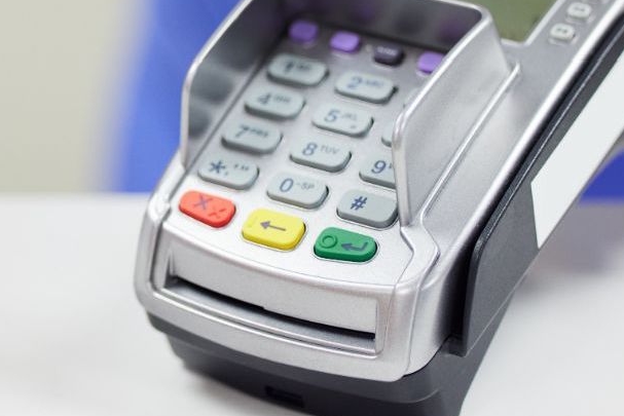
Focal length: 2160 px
1. I want to know how far the black terminal base at (342, 393) is from the camera. In millimeters, please. Just the number.
581
2. depth from camera for the silver terminal casing at (425, 131)
In millimeters, please. Just the number.
573
